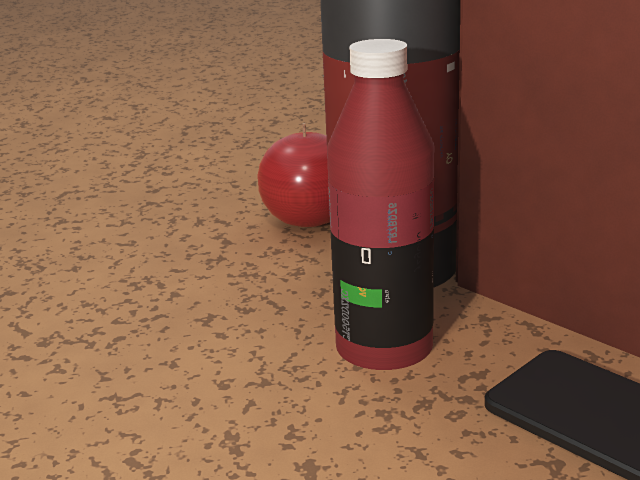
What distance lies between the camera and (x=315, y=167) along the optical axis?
68.3 cm

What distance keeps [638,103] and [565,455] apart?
185 millimetres

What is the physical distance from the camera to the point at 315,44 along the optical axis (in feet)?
4.109

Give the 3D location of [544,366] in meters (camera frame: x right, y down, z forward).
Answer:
(0.125, 0.071, 0.522)

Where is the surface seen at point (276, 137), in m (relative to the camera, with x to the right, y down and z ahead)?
(-0.043, -0.100, 0.919)

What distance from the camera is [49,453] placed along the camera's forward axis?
486 millimetres

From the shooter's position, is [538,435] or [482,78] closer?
[538,435]

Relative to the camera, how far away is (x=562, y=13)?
503 millimetres

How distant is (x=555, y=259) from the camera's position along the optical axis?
22.11 inches

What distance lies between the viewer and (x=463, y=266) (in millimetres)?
619

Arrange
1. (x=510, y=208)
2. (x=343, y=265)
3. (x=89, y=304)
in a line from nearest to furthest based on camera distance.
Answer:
(x=343, y=265) < (x=510, y=208) < (x=89, y=304)

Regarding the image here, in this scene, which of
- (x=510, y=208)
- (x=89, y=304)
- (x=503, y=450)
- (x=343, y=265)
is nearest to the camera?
(x=503, y=450)

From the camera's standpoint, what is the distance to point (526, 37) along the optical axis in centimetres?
52.4

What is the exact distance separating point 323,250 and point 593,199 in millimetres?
222

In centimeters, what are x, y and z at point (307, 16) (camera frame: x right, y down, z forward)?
(-1.9, -33.7, 141.2)

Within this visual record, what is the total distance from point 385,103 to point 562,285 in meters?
0.168

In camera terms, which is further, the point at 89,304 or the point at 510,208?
the point at 89,304

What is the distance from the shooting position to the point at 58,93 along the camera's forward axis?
3.596 ft

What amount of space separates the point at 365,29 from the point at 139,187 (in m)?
0.333

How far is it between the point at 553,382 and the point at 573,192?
11.0 centimetres

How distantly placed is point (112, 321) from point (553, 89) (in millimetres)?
309

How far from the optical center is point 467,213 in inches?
23.64

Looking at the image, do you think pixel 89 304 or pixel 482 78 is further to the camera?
pixel 89 304
